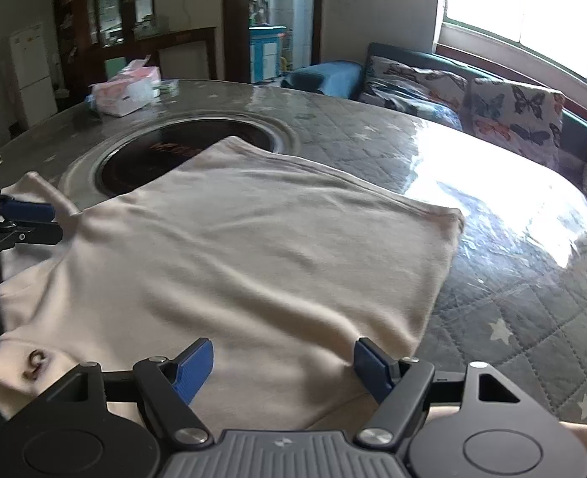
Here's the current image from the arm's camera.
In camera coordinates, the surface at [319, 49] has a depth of 2.0 m.
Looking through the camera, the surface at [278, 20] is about 3.6 m away.
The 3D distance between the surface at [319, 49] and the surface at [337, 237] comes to 2.2 m.
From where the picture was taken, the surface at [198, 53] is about 2.3 m away.
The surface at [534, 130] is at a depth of 1.3 m.
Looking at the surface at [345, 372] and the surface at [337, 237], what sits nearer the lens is the surface at [345, 372].
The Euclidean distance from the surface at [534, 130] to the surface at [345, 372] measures 1.9 m.
